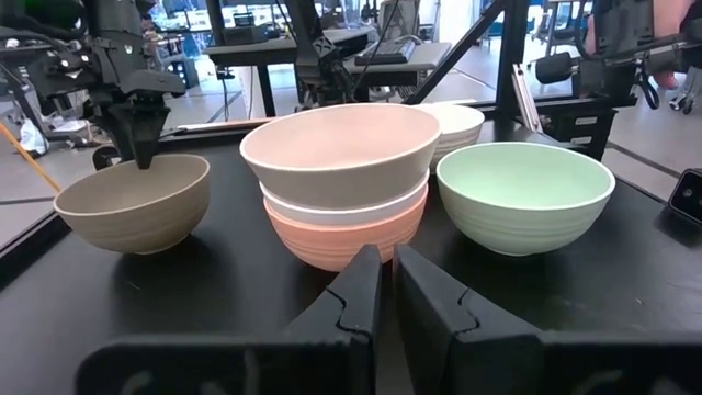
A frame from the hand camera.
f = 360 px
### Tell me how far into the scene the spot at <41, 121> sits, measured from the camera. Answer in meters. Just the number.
3.788

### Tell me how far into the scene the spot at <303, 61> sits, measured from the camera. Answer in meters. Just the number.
0.653

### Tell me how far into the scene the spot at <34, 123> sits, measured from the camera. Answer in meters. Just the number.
3.558

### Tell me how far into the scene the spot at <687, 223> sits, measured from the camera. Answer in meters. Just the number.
0.371

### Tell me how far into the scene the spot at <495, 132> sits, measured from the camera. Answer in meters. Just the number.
0.659

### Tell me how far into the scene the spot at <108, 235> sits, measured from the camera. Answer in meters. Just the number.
0.361

